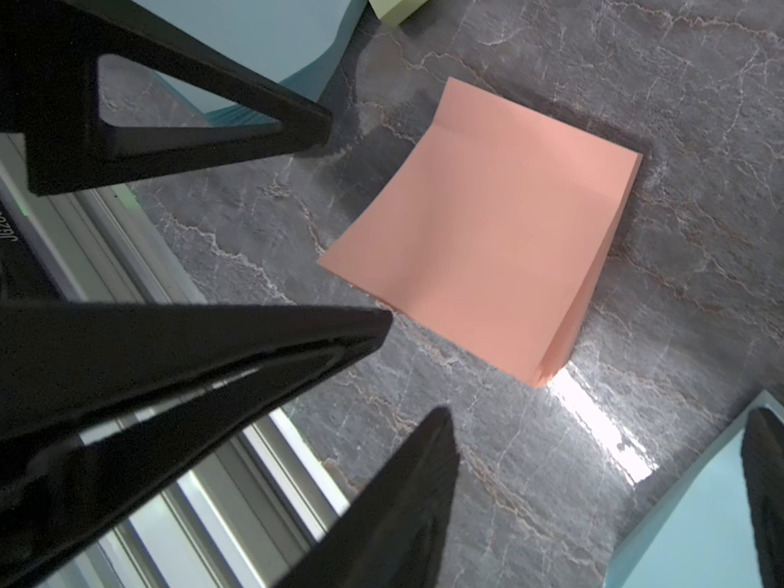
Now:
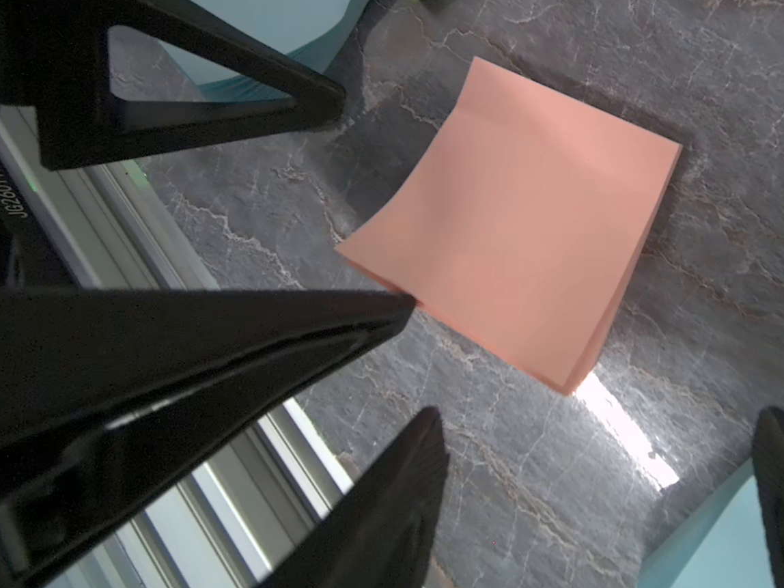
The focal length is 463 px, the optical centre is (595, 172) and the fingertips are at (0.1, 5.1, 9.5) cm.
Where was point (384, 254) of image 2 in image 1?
[365, 264]
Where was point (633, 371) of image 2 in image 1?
[602, 368]
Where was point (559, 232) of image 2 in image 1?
[530, 238]
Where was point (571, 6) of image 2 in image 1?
[539, 29]
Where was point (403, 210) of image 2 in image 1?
[382, 221]
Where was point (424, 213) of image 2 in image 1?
[405, 225]
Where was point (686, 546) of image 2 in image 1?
[650, 530]
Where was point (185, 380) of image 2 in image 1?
[161, 389]
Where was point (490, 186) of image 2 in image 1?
[465, 197]
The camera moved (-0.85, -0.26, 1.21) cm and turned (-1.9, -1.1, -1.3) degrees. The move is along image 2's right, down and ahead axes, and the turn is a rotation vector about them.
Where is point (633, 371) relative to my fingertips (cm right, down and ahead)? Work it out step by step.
Match in image 1: (602, 368)
Lens distortion: small
Corrected for the turn = (602, 368) rotated by (1.9, 1.1, 1.3) degrees = (607, 350)
Parallax in x = 607 − 633 = -26 px
Pixels from centre = 607 − 595 = 12 px
Depth = (focal length × move right − pixels from centre × move ahead) / parallax = (463 × (-0.85) − 12 × 1.21) / (-26) = (-393.55 − 14.52) / (-26) = -408.07 / (-26) = 15.7 cm
Right of the camera ≈ 1.3 cm
Down from the camera ≈ 6.3 cm
Offset = (right, down, depth) − fingertips = (1.3, 6.3, 15.7) − (0.1, 5.1, 9.5) = (1.2, 1.2, 6.2) cm
Between the fingers? no
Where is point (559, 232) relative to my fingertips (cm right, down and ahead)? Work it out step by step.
Match in image 1: (530, 238)
Lens distortion: small
Corrected for the turn = (530, 238) rotated by (1.9, 1.1, 1.3) degrees = (538, 221)
Parallax in x = 538 − 559 = -21 px
Pixels from centre = 538 − 595 = -57 px
Depth = (focal length × move right − pixels from centre × move ahead) / parallax = (463 × (-0.85) − (-57) × 1.21) / (-21) = (-393.55 − (-68.97)) / (-21) = -324.58 / (-21) = 15.5 cm
Right of the camera = (x − centre x) × depth / focal length = (559 − 595) × 15.5 / 463 = -1.2 cm
Down from the camera = (y − centre y) × depth / focal length = (232 − 172) × 15.5 / 463 = 2.0 cm
Offset = (right, down, depth) − fingertips = (-1.2, 2.0, 15.5) − (0.1, 5.1, 9.5) = (-1.3, -3.1, 6.0) cm
Between the fingers? no
